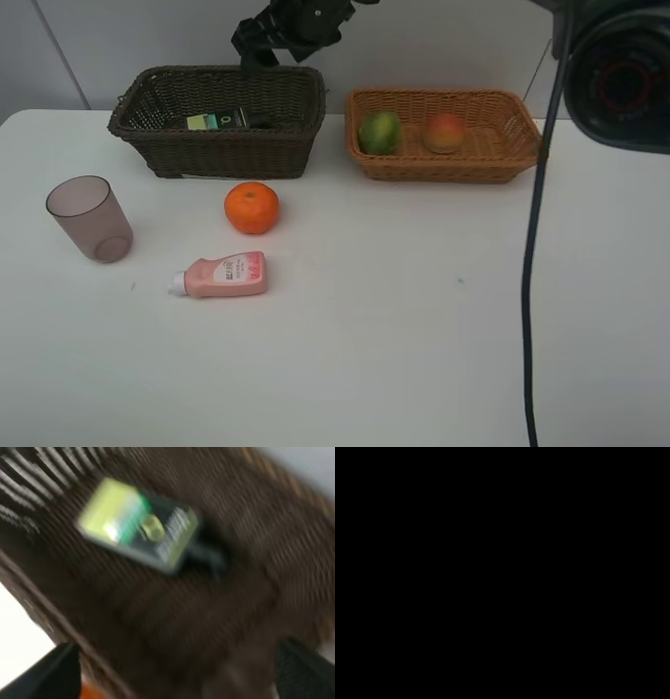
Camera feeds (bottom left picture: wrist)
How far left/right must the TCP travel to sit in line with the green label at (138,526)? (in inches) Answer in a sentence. It's 1.2 inches left.
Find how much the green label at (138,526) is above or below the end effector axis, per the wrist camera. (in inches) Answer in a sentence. Move 0.1 inches up.
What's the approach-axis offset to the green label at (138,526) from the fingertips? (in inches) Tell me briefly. Still 7.7 inches.
